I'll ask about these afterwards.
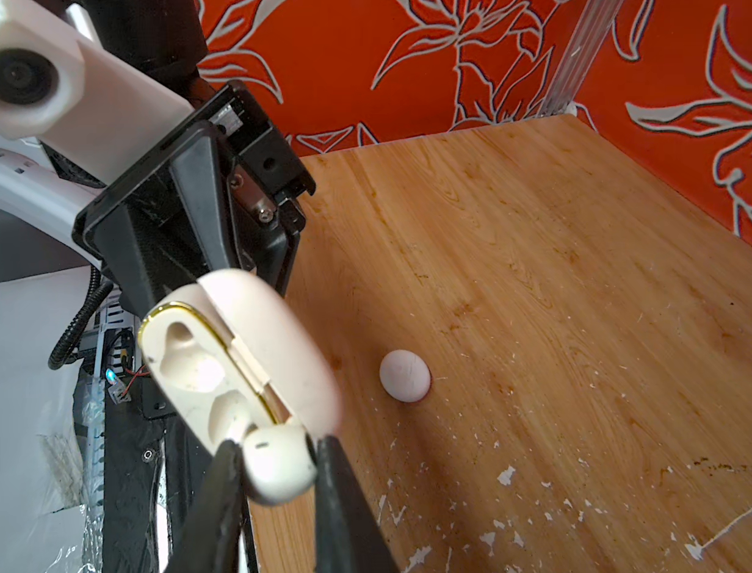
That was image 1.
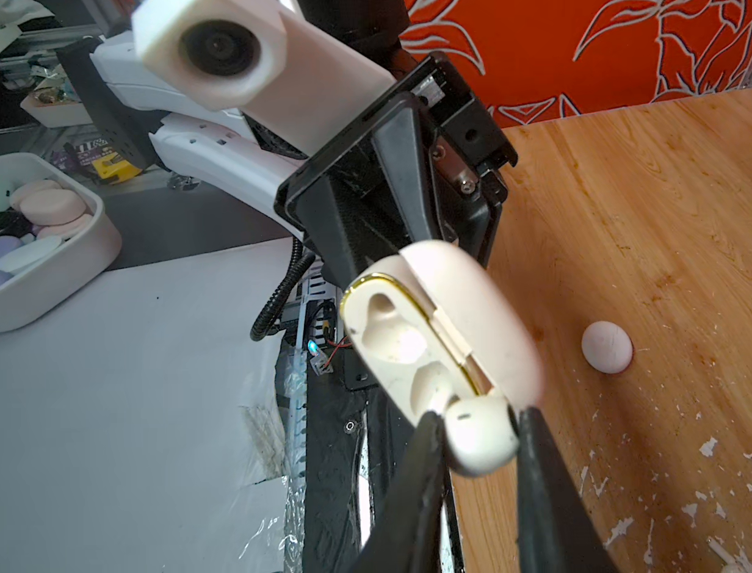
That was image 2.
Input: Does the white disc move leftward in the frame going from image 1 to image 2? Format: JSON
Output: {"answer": "no"}
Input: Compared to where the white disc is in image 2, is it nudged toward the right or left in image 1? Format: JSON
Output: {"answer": "left"}
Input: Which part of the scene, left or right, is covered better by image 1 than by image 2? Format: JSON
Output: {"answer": "right"}
